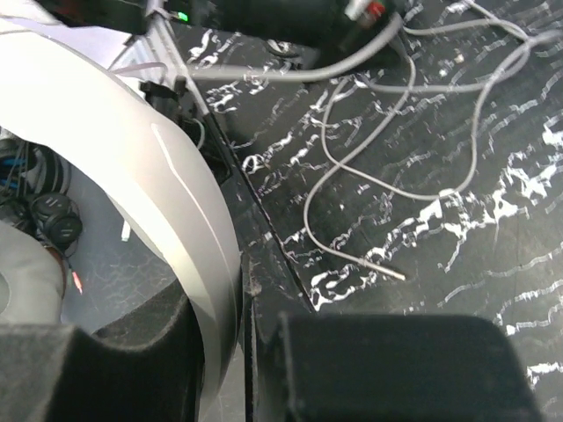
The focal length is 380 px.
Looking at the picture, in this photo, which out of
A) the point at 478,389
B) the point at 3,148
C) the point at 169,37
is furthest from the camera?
the point at 3,148

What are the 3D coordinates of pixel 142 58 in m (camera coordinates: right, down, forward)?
(-0.277, -0.303, 0.734)

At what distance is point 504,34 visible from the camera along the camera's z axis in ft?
1.47

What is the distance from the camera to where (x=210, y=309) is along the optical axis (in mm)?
98

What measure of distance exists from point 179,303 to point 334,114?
1.550 feet

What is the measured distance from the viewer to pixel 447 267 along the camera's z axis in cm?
43.5

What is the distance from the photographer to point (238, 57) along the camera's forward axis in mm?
621

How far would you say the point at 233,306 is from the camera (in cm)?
11.0

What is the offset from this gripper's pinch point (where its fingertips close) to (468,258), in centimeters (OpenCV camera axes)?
(22.2, 3.2, 28.0)

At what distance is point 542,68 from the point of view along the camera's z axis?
0.43m

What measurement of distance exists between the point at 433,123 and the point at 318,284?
239mm

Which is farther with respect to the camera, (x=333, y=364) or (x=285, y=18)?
(x=285, y=18)

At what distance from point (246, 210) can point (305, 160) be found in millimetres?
114

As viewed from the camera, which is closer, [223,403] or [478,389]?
[478,389]

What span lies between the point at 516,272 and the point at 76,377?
45.5 centimetres

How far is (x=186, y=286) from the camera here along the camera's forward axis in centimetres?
9.4

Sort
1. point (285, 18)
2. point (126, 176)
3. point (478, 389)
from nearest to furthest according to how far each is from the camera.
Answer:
point (478, 389)
point (126, 176)
point (285, 18)

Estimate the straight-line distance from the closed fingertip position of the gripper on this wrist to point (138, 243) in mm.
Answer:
567

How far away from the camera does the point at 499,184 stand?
0.43 m

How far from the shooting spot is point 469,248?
42.9cm

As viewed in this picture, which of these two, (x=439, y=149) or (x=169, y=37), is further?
(x=169, y=37)

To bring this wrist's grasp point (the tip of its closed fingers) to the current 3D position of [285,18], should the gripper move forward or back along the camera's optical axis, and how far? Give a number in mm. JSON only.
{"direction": "forward", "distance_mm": 100}

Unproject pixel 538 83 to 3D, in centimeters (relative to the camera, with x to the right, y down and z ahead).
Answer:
(26.9, -13.5, 42.6)

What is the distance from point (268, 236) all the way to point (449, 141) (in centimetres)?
25.5

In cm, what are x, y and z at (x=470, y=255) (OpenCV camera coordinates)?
(20.1, 4.8, 42.7)

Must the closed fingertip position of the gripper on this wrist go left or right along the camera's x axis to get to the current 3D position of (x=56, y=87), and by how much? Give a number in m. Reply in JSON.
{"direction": "left", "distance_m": 0.025}

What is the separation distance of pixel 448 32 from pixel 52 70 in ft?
1.66
